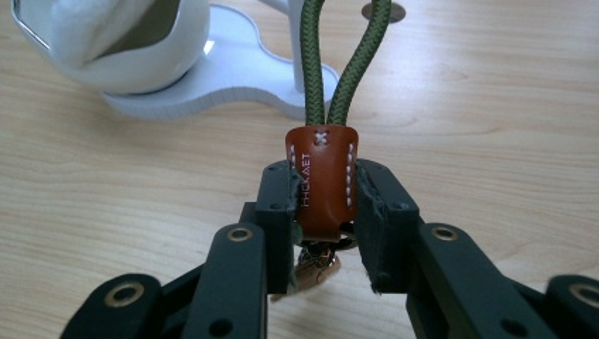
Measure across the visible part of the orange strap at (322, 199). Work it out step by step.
Real size: about 3.5 cm
Edge pixels: (322, 126), (322, 240)
Apparent size = 240 - 126 = 114 px
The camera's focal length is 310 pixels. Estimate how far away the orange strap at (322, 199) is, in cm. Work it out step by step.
Depth = focal length * real size / apparent size = 310 * 3.5 / 114 = 9.5 cm
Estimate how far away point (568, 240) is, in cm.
19.3
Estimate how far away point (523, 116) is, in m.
0.253
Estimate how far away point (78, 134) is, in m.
0.266
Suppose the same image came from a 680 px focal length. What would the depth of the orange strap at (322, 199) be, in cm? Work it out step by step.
Depth = focal length * real size / apparent size = 680 * 3.5 / 114 = 20.9 cm
